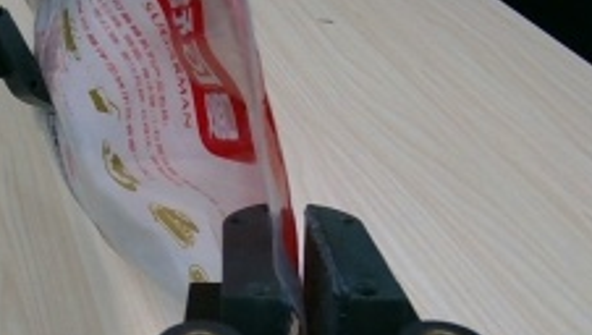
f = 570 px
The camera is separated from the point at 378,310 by 3.0 in.
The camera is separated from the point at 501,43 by 22.5 in.
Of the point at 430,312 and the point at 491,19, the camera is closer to the point at 430,312.
